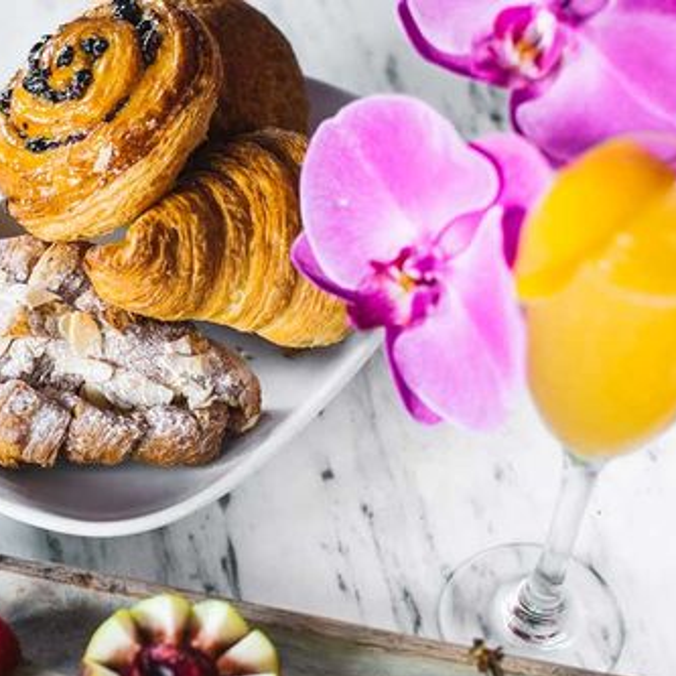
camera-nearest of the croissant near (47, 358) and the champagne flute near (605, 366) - the champagne flute
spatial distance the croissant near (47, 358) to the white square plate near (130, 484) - 2.3 in
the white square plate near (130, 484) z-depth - 35.2 in
